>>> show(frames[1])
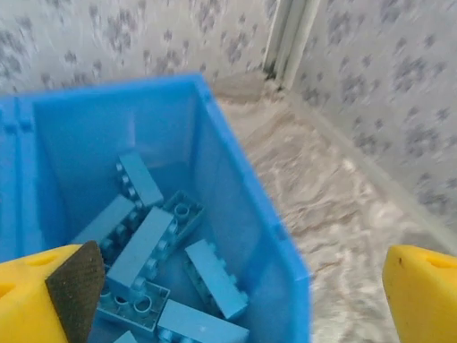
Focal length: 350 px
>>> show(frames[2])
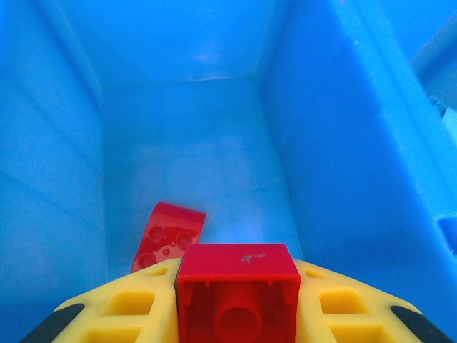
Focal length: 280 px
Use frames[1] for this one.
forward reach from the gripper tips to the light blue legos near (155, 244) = 13.1cm.
